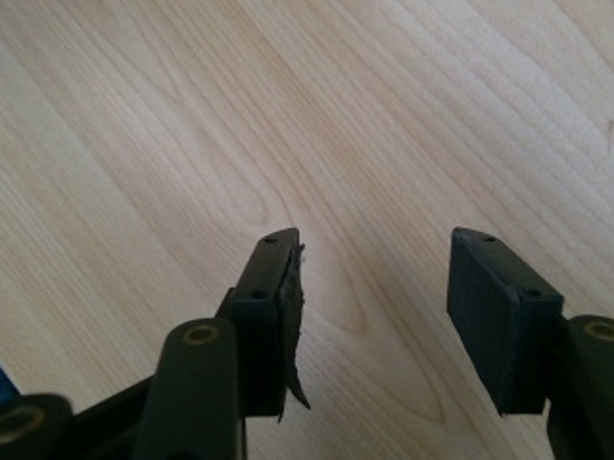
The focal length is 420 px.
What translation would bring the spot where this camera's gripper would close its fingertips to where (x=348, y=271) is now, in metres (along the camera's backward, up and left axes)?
(-0.028, -0.007, 0.004)

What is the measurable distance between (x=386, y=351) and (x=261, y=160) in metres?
0.077

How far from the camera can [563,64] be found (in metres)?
0.125

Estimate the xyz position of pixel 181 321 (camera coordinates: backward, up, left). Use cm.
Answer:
(-15.2, -3.2, 4.4)

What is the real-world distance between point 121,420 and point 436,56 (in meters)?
0.130

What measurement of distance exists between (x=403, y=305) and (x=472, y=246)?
5.3cm

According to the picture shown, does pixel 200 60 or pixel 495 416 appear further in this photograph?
pixel 200 60

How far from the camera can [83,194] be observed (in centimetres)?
15.9

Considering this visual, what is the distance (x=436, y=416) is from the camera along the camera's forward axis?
5.25 inches

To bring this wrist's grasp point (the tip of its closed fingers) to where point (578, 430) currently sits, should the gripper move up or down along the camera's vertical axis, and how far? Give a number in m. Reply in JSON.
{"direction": "down", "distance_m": 0.023}

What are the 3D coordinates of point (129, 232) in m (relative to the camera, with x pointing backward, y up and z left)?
(-0.155, -0.001, 0.063)

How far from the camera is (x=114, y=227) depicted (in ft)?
0.513

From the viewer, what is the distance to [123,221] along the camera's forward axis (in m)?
0.156

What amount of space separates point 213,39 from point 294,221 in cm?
7.0

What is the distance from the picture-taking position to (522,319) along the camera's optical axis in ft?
0.218

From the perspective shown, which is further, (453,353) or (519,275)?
(453,353)

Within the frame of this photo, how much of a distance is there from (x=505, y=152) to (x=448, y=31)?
0.144ft

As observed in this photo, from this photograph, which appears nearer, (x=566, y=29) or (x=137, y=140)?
(x=566, y=29)

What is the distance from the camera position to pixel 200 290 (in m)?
0.150

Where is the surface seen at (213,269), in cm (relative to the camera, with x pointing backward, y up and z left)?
(-14.9, -1.4, 3.2)

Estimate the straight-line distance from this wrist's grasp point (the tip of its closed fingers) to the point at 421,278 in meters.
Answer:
0.032

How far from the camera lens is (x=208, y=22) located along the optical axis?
0.490 ft

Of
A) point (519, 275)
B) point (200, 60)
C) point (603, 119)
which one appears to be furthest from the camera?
point (200, 60)

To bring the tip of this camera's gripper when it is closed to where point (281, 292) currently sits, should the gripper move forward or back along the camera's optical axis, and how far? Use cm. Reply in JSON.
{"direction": "back", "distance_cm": 3.5}

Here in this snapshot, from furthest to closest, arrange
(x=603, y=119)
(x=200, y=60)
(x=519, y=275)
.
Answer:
(x=200, y=60)
(x=603, y=119)
(x=519, y=275)

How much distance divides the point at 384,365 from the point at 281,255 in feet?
0.231

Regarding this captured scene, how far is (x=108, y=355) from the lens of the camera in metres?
0.157
